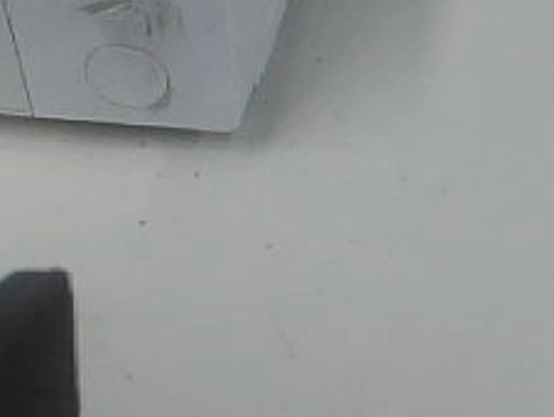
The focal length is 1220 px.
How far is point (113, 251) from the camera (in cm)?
50.7
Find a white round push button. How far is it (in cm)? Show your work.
Position in the image: (128, 77)
Edge pixels: (87, 77), (167, 77)
Size in the image = 167 - 87 = 80 px
Actual size ≈ 3.5 cm
Distance from the camera = focal length · actual size / size in the image = 1220 · 3.5 / 80 = 53.4 cm
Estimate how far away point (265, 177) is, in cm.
53.9
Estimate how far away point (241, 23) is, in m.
0.52
